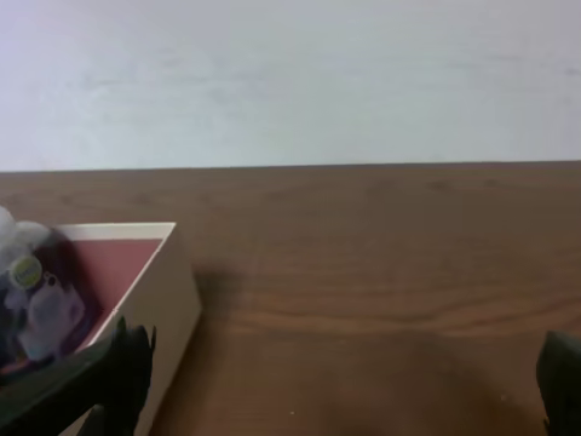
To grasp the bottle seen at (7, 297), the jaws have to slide left.
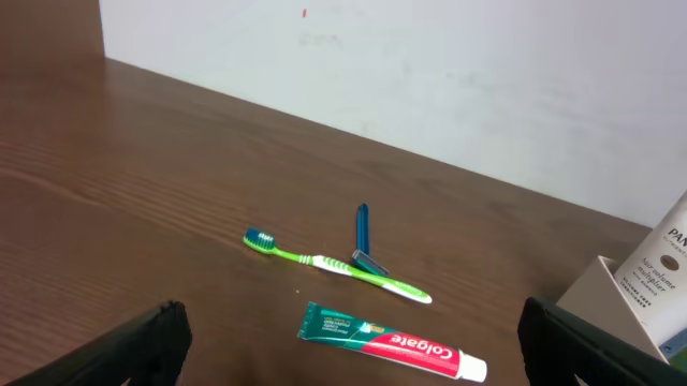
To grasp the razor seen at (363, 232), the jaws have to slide right.
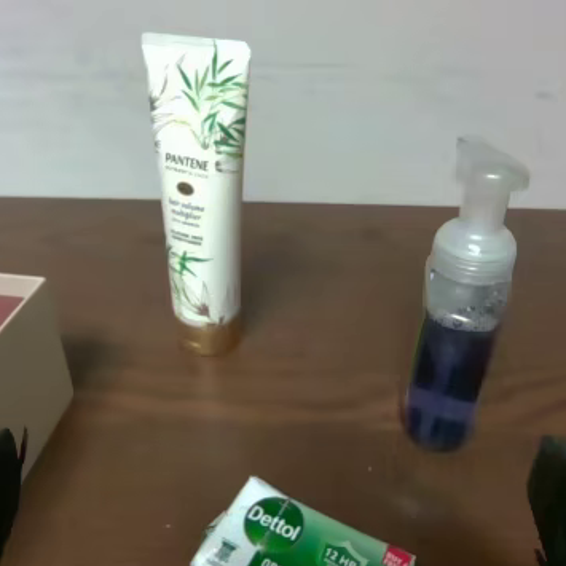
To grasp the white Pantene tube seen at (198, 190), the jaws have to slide left.
